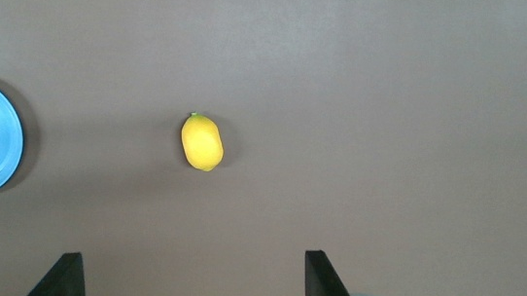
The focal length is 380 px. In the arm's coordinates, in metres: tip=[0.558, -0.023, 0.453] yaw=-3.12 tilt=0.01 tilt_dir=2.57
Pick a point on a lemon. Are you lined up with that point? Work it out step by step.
Lemon: pixel (201, 141)
Going straight down, the gripper lands at: (207, 126)
Gap right in the picture ≈ -0.009 m
Gap up in the picture ≈ -0.022 m
Picture right, in the arm's axes = (cos(yaw), sin(yaw)) = (cos(-3.12), sin(-3.12)) = (-1.000, -0.022)
Picture up, in the arm's axes = (-sin(yaw), cos(yaw)) = (0.022, -1.000)
Move = gap right × picture right + gap up × picture up = -0.009 × (-1.000, -0.022) + (-0.022) × (0.022, -1.000) = (0.009, 0.022) m
Target = tip + move = (0.558, -0.023) + (0.009, 0.022) = (0.567, -0.001) m
Distance to move = √(0.009² + 0.022²) = 0.024 m
Lined up (within 0.02 m)? 0.024 ≥ 0.02, so no
